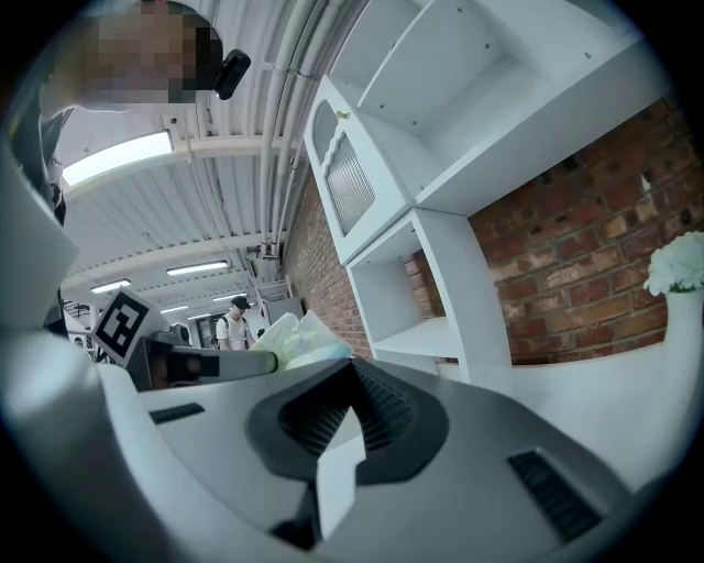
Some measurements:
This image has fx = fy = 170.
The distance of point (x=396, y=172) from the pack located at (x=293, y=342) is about 0.321 meters.
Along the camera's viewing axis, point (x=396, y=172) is 0.272 meters out.
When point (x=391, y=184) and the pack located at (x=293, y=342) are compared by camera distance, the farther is point (x=391, y=184).
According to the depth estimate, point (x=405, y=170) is 0.289 meters from the camera.
